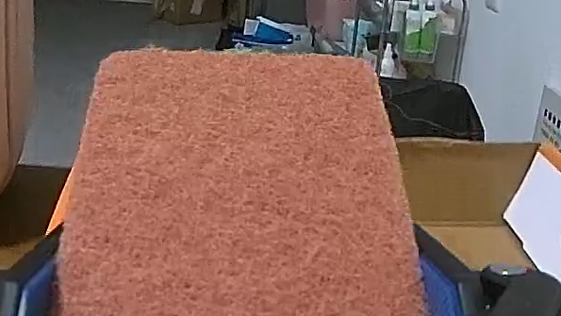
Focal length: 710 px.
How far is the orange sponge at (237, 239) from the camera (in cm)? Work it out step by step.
Physical size ~ 6.6 cm
Edges: (60, 238), (415, 241)
Size in the image = sqrt((415 - 60)**2 + (241 - 238)**2) = 355 px
Distance = focal length * physical size / size in the image = 710 * 6.6 / 355 = 13.2 cm
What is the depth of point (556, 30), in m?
1.456
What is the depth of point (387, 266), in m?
0.123
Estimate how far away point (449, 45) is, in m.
2.014
